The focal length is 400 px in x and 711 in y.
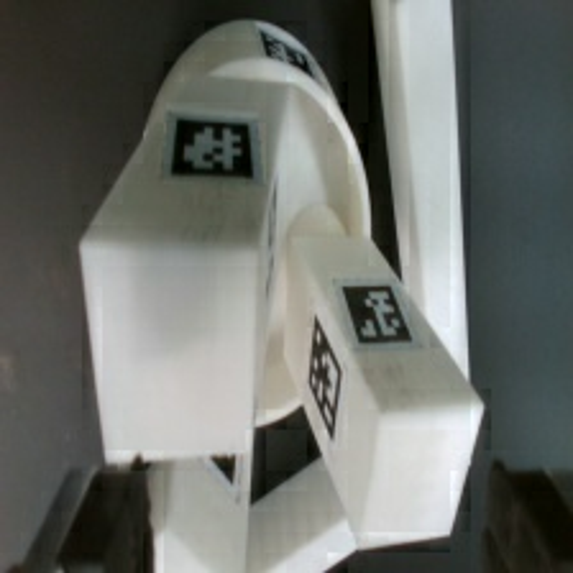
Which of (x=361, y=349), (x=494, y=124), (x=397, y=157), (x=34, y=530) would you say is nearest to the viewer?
(x=361, y=349)

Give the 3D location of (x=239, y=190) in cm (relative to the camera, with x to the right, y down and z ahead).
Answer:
(-1.2, -1.2, 9.7)

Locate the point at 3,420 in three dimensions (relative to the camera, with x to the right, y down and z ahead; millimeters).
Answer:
(-145, 39, 204)

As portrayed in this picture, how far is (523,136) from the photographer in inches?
8.37

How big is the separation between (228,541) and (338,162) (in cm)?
9.7

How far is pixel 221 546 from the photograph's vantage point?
0.445 ft

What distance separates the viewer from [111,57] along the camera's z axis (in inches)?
6.33

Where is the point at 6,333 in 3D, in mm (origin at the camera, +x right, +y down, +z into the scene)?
(-133, 14, 189)

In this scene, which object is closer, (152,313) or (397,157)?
(152,313)

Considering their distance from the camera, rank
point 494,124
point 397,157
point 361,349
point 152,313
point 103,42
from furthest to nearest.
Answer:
point 494,124, point 397,157, point 103,42, point 361,349, point 152,313

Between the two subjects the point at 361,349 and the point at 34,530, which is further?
the point at 34,530

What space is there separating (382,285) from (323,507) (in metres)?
0.115

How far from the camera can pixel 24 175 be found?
0.168 meters

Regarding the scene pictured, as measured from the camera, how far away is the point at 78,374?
204mm

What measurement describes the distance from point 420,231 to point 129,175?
0.127 m

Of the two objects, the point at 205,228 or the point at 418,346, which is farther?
the point at 418,346

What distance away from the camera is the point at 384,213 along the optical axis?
21.1 centimetres

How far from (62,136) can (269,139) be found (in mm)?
102

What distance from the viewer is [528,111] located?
0.683 ft

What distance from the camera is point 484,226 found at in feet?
0.744

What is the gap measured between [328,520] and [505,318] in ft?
0.429

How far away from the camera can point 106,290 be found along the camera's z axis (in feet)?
0.266

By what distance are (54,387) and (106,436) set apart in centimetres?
13.4
